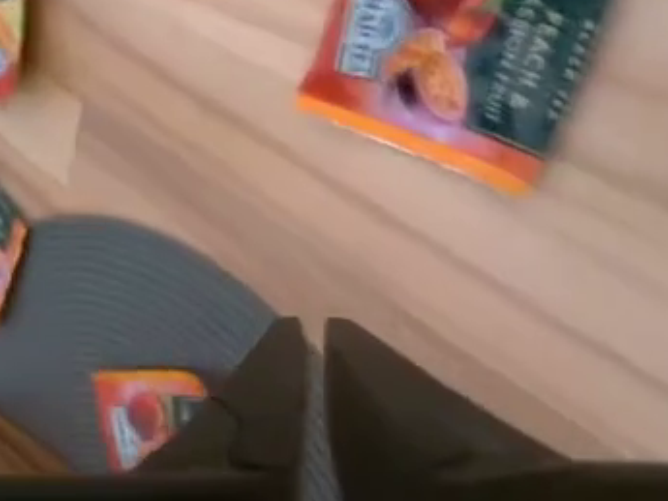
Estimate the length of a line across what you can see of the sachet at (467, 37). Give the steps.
Physical size ≈ 6.7 cm
Edges: (332, 9), (588, 62)
Size in pixels = √((588 - 332)² + (62 - 9)²) = 261 px
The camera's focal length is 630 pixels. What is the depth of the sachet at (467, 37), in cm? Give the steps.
Distance = focal length · physical size / size in pixels = 630 · 6.7 / 261 = 16.2 cm
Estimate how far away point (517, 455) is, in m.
0.061
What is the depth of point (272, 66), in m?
0.209
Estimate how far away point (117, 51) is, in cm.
25.4
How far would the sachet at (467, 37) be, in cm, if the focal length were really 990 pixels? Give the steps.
Distance = focal length · physical size / size in pixels = 990 · 6.7 / 261 = 25.4 cm
